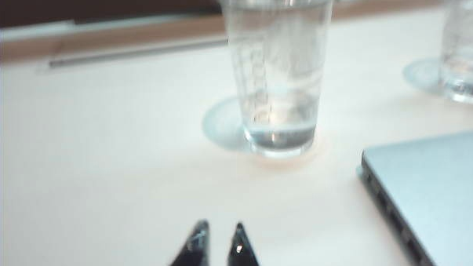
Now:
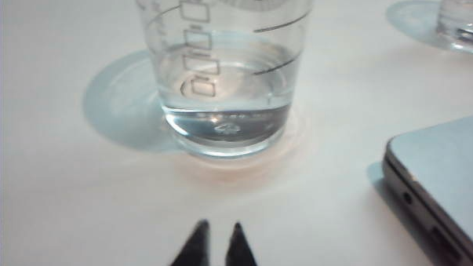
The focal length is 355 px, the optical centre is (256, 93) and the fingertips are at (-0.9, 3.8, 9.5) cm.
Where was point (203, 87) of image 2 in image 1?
[264, 117]
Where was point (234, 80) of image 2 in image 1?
[280, 113]
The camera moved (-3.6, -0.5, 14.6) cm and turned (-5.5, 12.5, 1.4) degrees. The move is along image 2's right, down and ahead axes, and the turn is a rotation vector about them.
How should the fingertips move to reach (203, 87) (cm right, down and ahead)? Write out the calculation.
In image 1: (264, 117)
Lens distortion: small, but the point shifts too little to triangulate reliably
Estimated depth ≈ 15.0 cm
Right of the camera = (x - centre x) × depth / focal length = (203 - 256) × 15.0 / 355 = -2.2 cm
Down from the camera = (y - centre y) × depth / focal length = (87 - 93) × 15.0 / 355 = -0.3 cm
From the fingertips = (right, down, depth) - fingertips = (-2.2, -0.3, 15.0) - (-0.9, 3.8, 9.5) = (-1.3, -4.1, 5.5) cm
Would the fingertips close on that exact spot? no
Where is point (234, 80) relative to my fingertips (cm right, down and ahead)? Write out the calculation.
In image 1: (280, 113)
Lens distortion: small
Without the rotation = (280, 113) rotated by (5.5, -12.5, -1.4) degrees = (202, 79)
Parallax in x = 202 - 234 = -32 px
Pixels from centre = 202 - 256 = -54 px
Depth = (focal length × move right - pixels from centre × move ahead) / parallax = (355 × (-3.6) - (-54) × 14.6) / (-32) = (-1278 - (-788.4)) / (-32) = -489.6 / (-32) = 15.3 cm
Right of the camera = (x - centre x) × depth / focal length = (234 - 256) × 15.3 / 355 = -0.9 cm
Down from the camera = (y - centre y) × depth / focal length = (80 - 93) × 15.3 / 355 = -0.6 cm
From the fingertips = (right, down, depth) - fingertips = (-0.9, -0.6, 15.3) - (-0.9, 3.8, 9.5) = (0.0, -4.4, 5.8) cm
Would the fingertips close on that exact spot? no
